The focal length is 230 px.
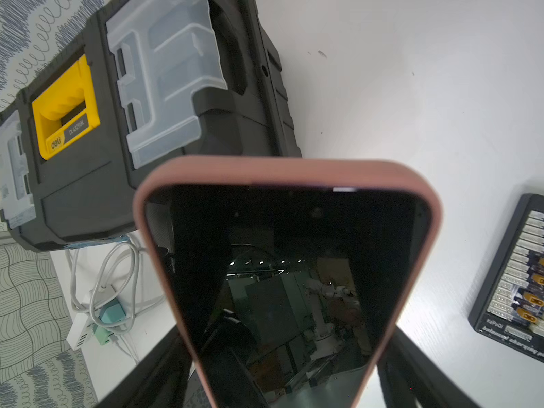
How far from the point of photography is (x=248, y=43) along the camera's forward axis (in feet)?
0.739

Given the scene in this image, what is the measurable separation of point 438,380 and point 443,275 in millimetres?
252

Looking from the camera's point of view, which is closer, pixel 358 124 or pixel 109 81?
pixel 109 81

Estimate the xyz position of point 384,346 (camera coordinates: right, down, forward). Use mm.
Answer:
(40, 48, 81)

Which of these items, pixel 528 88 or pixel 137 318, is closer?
pixel 528 88

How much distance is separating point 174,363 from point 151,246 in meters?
0.046

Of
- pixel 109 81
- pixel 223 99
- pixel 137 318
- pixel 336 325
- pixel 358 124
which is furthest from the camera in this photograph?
pixel 137 318

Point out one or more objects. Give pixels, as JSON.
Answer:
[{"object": "phone", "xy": [287, 268]}]

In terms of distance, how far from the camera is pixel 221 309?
0.285ft

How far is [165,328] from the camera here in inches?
18.55

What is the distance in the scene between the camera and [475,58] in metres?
0.237

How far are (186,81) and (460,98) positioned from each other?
11.14 inches

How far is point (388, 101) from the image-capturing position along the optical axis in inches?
10.82

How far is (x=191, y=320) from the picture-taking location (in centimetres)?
7.8

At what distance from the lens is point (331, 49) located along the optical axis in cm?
30.3

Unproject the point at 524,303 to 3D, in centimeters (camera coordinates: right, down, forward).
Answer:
(24.9, 9.1, 21.5)

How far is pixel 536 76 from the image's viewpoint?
0.710 ft

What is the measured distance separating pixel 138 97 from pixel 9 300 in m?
0.744
